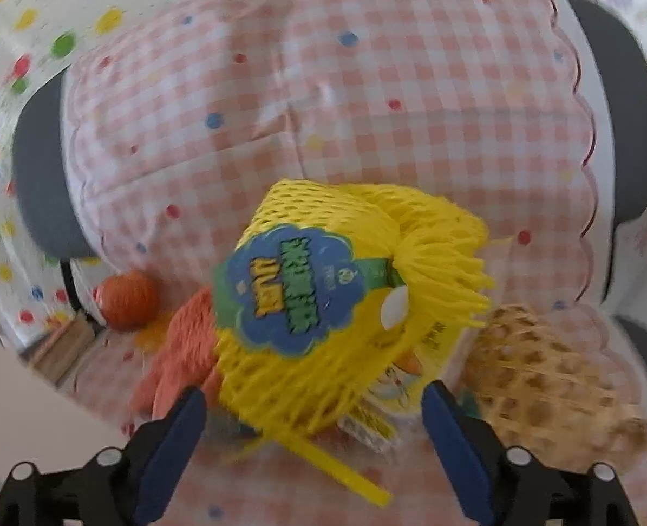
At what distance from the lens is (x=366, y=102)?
0.833ft

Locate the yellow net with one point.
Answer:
[313, 308]

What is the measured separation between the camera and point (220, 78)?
250 mm

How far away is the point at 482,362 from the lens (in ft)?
0.610

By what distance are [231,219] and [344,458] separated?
0.224 m

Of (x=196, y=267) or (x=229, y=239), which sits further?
(x=196, y=267)

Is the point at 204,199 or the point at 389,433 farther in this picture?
the point at 204,199

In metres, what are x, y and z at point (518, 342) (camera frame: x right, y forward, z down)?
(0.122, 0.179, 0.046)

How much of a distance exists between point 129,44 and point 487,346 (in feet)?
1.466

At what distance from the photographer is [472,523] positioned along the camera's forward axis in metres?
0.135

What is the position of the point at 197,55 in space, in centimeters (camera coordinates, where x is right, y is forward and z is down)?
(-11.1, 24.8, -19.4)

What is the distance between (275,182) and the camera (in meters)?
0.287

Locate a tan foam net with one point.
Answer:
[546,378]

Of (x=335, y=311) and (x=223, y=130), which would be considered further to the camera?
(x=223, y=130)

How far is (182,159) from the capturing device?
28.0cm

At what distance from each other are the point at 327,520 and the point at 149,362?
9.95 inches

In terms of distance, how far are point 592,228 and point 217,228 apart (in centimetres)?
37.1

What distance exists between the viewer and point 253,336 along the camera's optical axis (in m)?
0.150

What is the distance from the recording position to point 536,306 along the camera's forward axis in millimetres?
291
